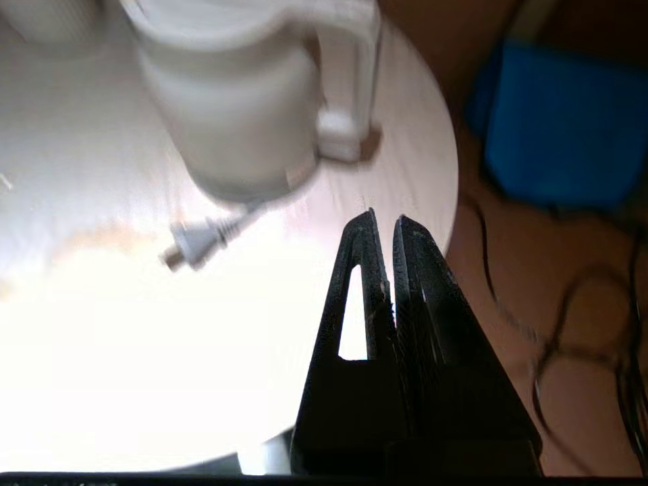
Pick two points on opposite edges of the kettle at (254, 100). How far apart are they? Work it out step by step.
Actual size ~ 16.0 cm
Edge pixels: (154, 100), (372, 100)
Size in pixels = 372 - 154 = 218 px
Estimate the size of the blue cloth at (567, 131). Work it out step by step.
Actual size ~ 29.8 cm
Edge pixels: (466, 111), (646, 148)
Size in pixels = sqrt((646 - 466)**2 + (148 - 111)**2) = 184 px
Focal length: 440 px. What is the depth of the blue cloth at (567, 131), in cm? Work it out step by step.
Depth = focal length * actual size / size in pixels = 440 * 29.8 / 184 = 71.3 cm
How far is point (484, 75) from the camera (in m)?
0.747
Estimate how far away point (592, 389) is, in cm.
62.4
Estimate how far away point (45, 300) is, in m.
0.382
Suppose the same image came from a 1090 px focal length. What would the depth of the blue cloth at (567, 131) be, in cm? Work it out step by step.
Depth = focal length * actual size / size in pixels = 1090 * 29.8 / 184 = 176.5 cm
